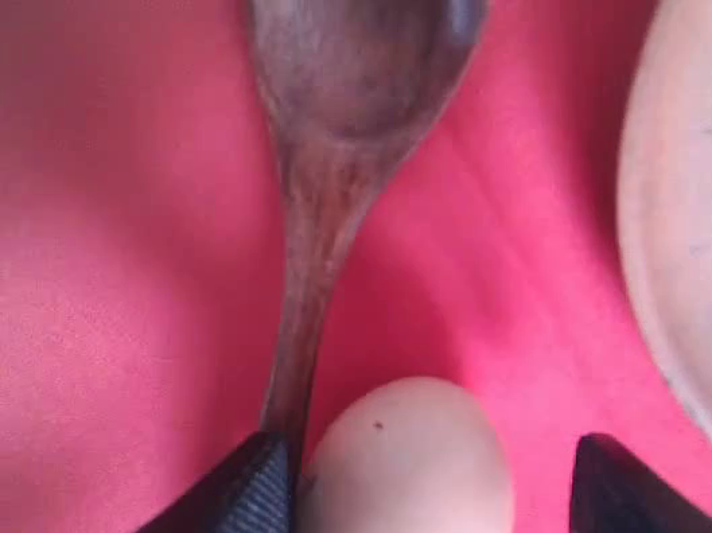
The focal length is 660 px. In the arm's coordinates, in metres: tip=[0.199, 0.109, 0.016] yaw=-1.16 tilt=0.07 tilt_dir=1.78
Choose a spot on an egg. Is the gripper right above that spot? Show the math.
Egg: pixel (405, 517)
Going straight down, the gripper lands at: (425, 472)
Gap right in the image: about -0.002 m
Gap up in the image: about 0.000 m
Image right, in the arm's axes = (cos(yaw), sin(yaw)) = (cos(-1.16), sin(-1.16)) = (0.399, -0.917)
Image up, in the arm's axes = (-sin(yaw), cos(yaw)) = (0.917, 0.399)
Move = gap right * image right + gap up * image up = -0.002 * (0.399, -0.917) + 0.000 * (0.917, 0.399) = (-0.001, 0.002) m
Goal = tip + move = (0.199, 0.109) + (-0.001, 0.002) = (0.198, 0.111) m
Distance to move = sqrt((-0.001)^2 + 0.002^2) = 0.002 m
Lined up (within 0.02 m)? 0.002 < 0.02, so yes
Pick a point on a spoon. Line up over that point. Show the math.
Spoon: pixel (325, 202)
Going straight down, the gripper lands at: (425, 472)
Gap right in the image: about -0.020 m
Gap up in the image: about 0.046 m
Image right, in the arm's axes = (cos(yaw), sin(yaw)) = (cos(-1.16), sin(-1.16)) = (0.399, -0.917)
Image up, in the arm's axes = (-sin(yaw), cos(yaw)) = (0.917, 0.399)
Move = gap right * image right + gap up * image up = -0.020 * (0.399, -0.917) + 0.046 * (0.917, 0.399) = (0.034, 0.037) m
Goal = tip + move = (0.199, 0.109) + (0.034, 0.037) = (0.233, 0.146) m
Distance to move = sqrt(0.034^2 + 0.037^2) = 0.050 m
Lined up already (within 0.02 m)? 0.050 >= 0.02, so no
